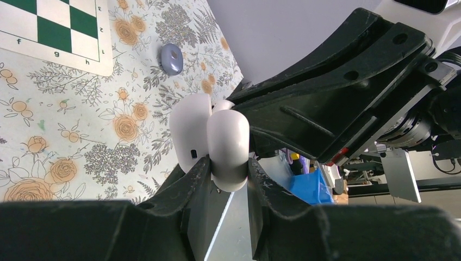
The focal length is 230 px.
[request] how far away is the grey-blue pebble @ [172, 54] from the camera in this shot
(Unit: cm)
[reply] About 44.8cm.
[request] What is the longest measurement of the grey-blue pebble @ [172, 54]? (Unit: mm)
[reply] About 62mm.
